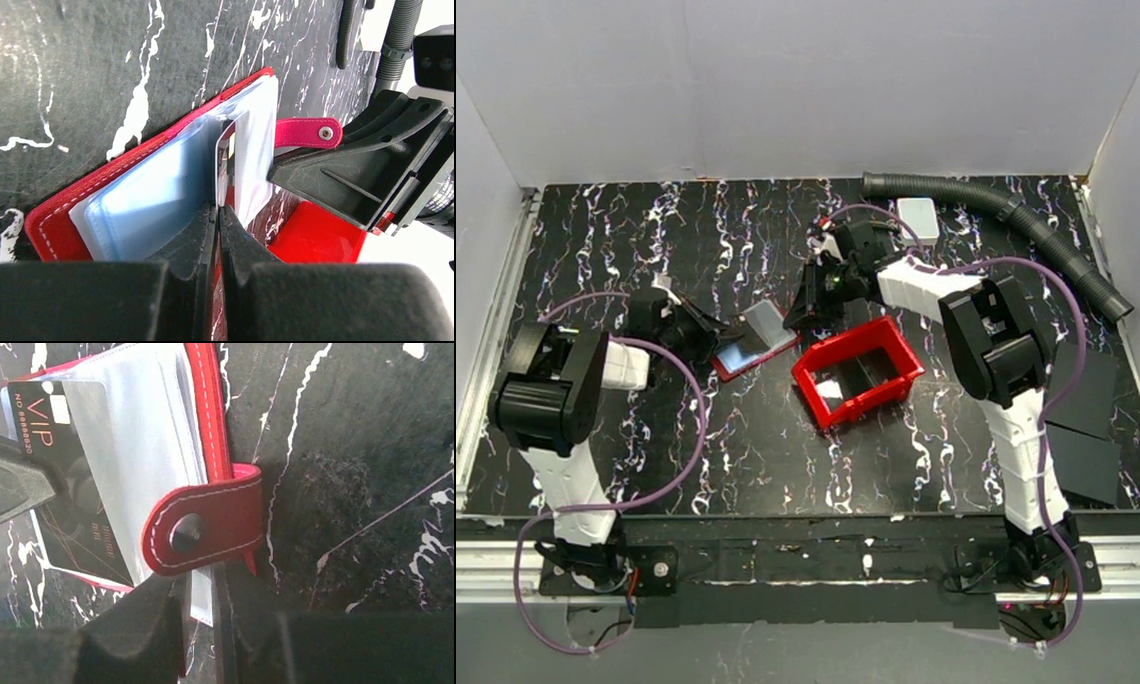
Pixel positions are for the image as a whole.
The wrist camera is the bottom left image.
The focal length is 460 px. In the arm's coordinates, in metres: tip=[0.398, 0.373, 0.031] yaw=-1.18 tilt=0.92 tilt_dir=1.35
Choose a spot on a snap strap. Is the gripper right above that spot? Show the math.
Snap strap: at (202, 531)
Where the gripper would land: (223, 537)
Error right in the picture ≈ 0.023 m (measured parallel to the ground, though from here the point appears left of the landing spot)
Error up in the picture ≈ 0.023 m
Picture right, in the arm's axes = (cos(yaw), sin(yaw)) = (cos(-1.18), sin(-1.18)) = (0.381, -0.925)
Picture up, in the arm's axes = (-sin(yaw), cos(yaw)) = (0.925, 0.381)
Move = error right * picture right + error up * picture up = 0.023 * (0.381, -0.925) + 0.023 * (0.925, 0.381) = (0.030, -0.013) m
New position = tip + move = (0.398, 0.373) + (0.030, -0.013) = (0.428, 0.360) m
Distance to move = sqrt(0.030^2 + (-0.013)^2) = 0.033 m
Lined up (within 0.02 m)? 0.033 >= 0.02, so no
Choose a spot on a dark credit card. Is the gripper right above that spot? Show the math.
Dark credit card: at (74, 517)
Where the gripper would land: (223, 537)
Error right in the picture ≈ -0.073 m
Error up in the picture ≈ -0.013 m (measured parallel to the ground, though from here the point appears above the landing spot)
Picture right, in the arm's axes = (cos(yaw), sin(yaw)) = (cos(-1.18), sin(-1.18)) = (0.381, -0.925)
Picture up, in the arm's axes = (-sin(yaw), cos(yaw)) = (0.925, 0.381)
Move = error right * picture right + error up * picture up = -0.073 * (0.381, -0.925) + (-0.013) * (0.925, 0.381) = (-0.040, 0.063) m
New position = tip + move = (0.398, 0.373) + (-0.040, 0.063) = (0.358, 0.436) m
Distance to move = sqrt((-0.040)^2 + 0.063^2) = 0.075 m
Lined up (within 0.02 m)? 0.075 >= 0.02, so no
